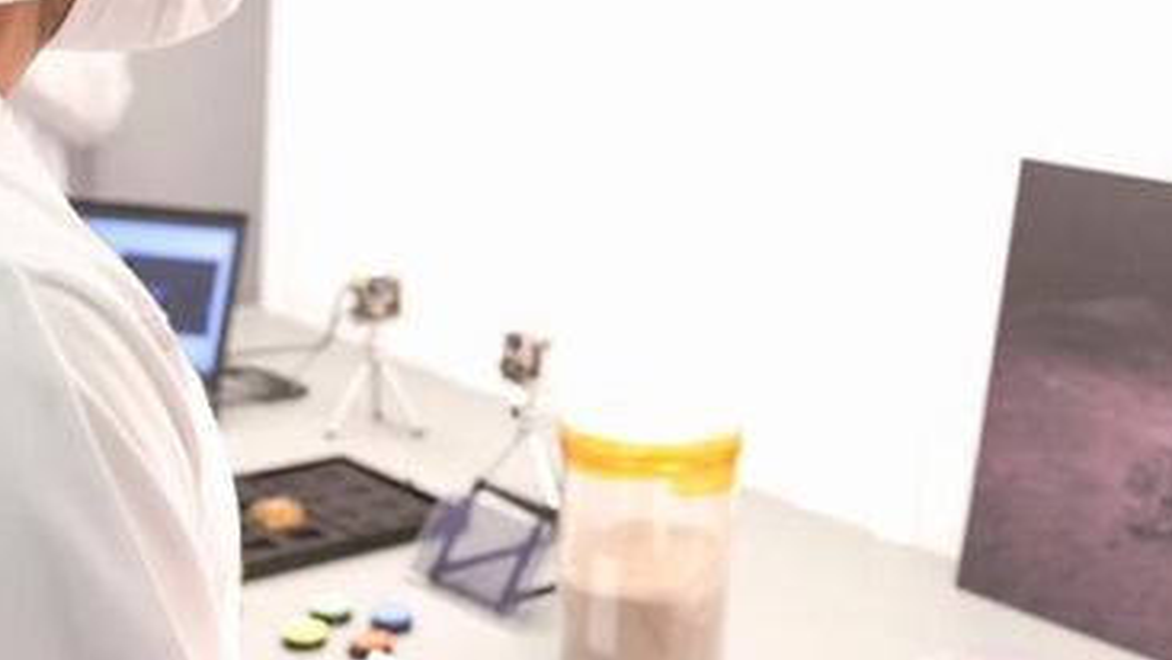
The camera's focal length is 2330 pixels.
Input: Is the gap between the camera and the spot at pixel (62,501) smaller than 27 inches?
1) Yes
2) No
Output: 2
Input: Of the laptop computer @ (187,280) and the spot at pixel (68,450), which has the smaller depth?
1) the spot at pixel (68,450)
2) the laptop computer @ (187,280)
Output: 1
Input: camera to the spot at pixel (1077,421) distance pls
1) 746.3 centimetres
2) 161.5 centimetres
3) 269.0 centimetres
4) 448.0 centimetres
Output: 2
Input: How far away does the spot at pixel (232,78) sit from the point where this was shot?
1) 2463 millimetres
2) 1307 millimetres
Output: 1
